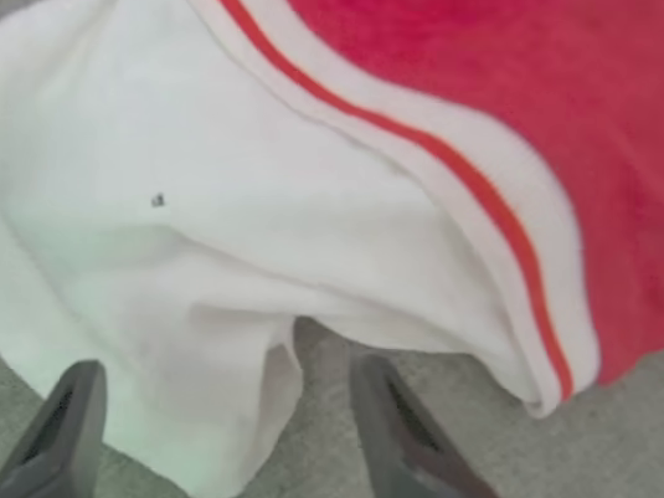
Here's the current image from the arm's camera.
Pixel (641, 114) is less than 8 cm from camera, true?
No

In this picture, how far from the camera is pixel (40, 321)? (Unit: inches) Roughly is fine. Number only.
5

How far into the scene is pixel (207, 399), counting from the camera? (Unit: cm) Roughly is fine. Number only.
12

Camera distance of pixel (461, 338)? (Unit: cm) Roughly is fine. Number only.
13

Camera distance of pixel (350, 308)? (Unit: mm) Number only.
123

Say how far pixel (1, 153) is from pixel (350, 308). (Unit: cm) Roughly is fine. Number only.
8

